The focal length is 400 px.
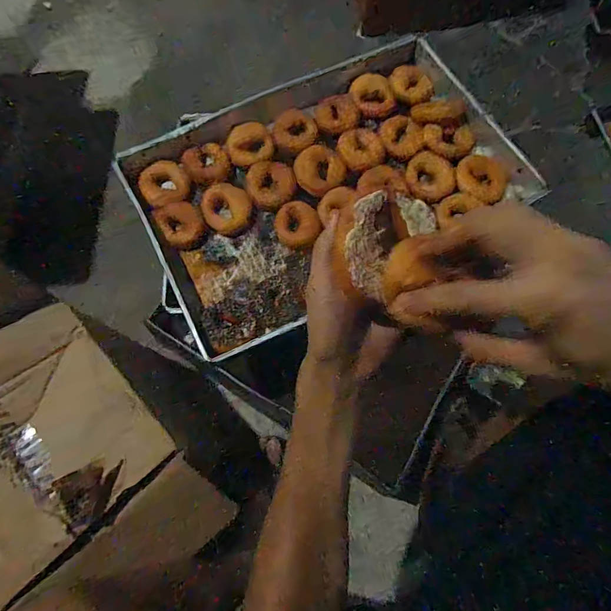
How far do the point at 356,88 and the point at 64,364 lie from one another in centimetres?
65.9

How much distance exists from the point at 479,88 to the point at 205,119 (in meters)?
0.48

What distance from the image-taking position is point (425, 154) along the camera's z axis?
26.95 inches

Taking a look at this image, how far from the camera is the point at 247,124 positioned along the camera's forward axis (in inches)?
28.06

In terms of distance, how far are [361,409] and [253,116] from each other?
1.940 feet

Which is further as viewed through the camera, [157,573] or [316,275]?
[157,573]

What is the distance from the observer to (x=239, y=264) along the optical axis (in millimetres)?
666

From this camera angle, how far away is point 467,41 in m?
0.71

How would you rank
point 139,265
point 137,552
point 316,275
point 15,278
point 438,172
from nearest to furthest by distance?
point 316,275
point 137,552
point 15,278
point 438,172
point 139,265

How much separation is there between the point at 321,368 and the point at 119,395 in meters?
0.28

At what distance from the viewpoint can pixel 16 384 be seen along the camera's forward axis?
44.4 cm

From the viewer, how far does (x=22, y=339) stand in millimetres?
459

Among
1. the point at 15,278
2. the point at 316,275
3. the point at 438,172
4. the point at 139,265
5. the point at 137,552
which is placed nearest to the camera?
the point at 316,275

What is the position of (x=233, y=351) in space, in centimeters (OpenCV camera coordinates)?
(-10.1, 6.4, 56.5)

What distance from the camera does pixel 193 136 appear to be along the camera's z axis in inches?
27.70

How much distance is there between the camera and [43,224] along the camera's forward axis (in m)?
0.65

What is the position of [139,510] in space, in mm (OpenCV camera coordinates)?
(-180, 222, 436)

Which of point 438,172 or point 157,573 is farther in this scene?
point 438,172

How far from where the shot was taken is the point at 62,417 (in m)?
0.45

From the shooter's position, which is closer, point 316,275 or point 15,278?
point 316,275

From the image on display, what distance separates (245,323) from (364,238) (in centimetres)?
36.1

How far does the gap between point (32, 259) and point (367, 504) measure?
2.236 ft

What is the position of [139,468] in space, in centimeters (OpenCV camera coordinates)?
(-18.6, 18.2, 44.8)
